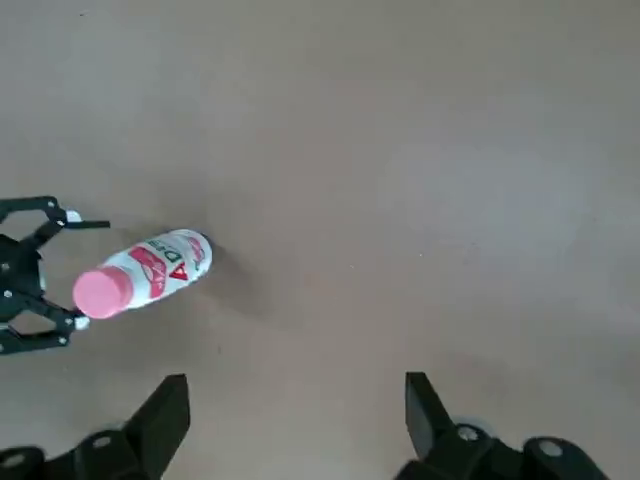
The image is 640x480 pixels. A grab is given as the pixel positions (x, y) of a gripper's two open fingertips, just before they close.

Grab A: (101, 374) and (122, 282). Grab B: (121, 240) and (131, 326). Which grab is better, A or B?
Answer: B

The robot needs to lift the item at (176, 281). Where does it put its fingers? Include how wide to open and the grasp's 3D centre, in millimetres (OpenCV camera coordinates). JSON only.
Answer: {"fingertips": [[110, 245], [145, 317]], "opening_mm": 67, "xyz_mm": [-164, 34, 328]}

